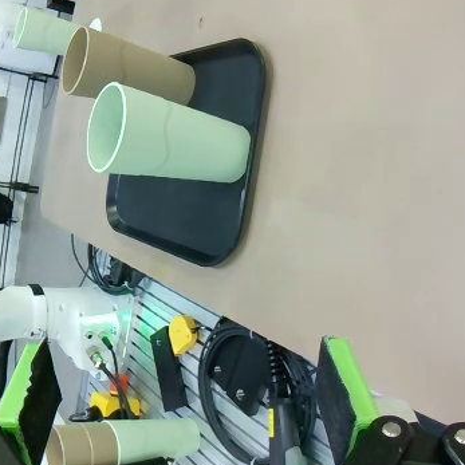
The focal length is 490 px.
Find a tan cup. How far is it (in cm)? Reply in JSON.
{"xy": [98, 58], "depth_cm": 53.1}
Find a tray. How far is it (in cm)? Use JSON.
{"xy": [193, 219], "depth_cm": 59.3}
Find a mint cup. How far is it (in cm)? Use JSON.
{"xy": [142, 134], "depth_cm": 42.9}
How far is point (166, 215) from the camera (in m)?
0.647
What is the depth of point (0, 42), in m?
3.836
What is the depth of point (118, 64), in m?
0.547
